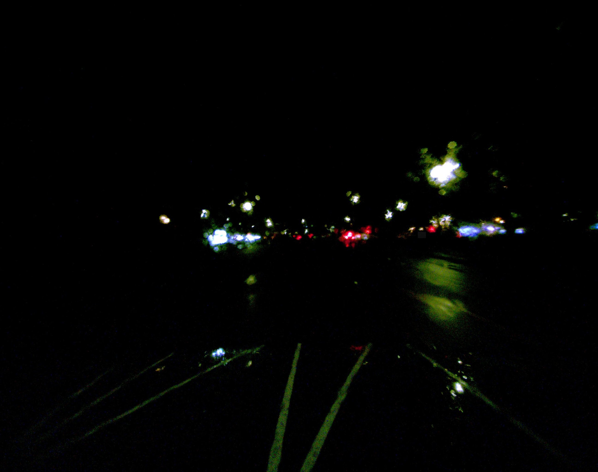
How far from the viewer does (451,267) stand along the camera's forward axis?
982 centimetres

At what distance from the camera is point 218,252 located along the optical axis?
1838 cm

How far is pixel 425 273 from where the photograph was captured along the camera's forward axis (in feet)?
28.3

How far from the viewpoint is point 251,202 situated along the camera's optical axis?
38770mm

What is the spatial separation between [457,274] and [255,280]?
8.10 meters

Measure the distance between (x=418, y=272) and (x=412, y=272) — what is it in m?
0.27

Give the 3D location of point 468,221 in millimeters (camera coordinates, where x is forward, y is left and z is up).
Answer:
(55348, -44492, 4396)

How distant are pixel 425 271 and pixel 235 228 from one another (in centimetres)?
4596

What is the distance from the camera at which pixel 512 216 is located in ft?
171

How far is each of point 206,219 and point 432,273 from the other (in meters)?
62.4

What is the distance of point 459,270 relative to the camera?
931 centimetres

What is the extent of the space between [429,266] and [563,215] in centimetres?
6812

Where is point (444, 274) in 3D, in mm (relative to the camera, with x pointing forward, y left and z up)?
(8274, -5698, -1428)

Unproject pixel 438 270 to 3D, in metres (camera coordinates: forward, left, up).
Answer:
(9.17, -6.05, -1.42)

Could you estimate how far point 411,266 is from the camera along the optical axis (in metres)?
10.4

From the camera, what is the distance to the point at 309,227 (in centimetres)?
4307

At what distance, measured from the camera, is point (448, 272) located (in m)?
8.88
